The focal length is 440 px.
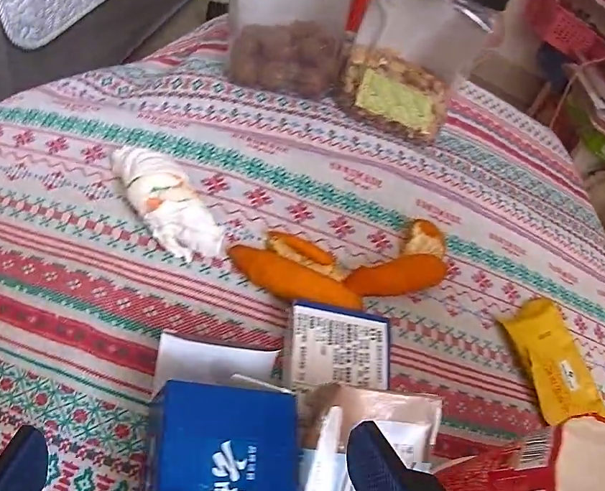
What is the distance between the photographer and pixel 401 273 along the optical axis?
25.9 centimetres

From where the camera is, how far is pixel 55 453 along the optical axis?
0.160 m

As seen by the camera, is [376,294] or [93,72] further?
[93,72]

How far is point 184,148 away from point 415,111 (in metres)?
0.195

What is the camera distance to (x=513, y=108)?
47.5 centimetres

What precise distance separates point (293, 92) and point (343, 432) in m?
0.277

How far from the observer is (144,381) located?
19.4cm

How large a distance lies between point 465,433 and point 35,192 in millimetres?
299

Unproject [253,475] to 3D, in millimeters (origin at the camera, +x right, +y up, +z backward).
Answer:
(-16, -87, -151)

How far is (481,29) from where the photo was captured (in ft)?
0.902

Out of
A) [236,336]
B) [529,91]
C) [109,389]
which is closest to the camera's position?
[109,389]

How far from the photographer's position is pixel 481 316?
0.285 metres

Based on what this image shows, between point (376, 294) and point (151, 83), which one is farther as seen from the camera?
point (151, 83)

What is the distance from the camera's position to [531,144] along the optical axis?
1.479 ft

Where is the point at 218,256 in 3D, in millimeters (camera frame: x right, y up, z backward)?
(-48, -6, -247)

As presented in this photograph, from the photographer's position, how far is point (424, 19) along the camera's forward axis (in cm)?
28.2

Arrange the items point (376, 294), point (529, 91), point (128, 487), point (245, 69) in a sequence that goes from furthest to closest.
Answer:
point (529, 91)
point (245, 69)
point (376, 294)
point (128, 487)

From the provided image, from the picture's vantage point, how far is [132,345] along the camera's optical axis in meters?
0.202

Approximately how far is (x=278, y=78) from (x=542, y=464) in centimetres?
31.9

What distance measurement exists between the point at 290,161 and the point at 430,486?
0.251 m

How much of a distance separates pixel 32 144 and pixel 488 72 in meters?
1.224

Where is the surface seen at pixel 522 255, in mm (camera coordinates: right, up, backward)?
(186, -2, -338)

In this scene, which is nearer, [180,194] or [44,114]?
[180,194]
